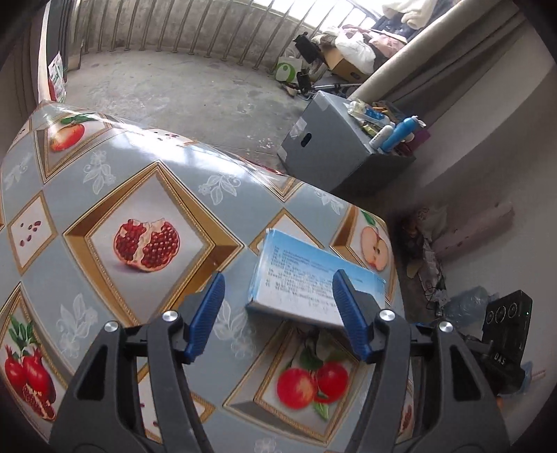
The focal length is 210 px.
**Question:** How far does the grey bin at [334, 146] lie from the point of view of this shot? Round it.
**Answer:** approx. 76 cm

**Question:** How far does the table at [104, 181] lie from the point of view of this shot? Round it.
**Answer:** approx. 16 cm

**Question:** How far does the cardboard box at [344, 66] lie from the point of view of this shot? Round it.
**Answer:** approx. 95 cm

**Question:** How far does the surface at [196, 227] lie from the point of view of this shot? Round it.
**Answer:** approx. 19 cm

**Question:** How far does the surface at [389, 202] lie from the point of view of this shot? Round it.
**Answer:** approx. 119 cm

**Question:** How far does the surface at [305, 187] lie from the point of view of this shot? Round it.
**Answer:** approx. 28 cm

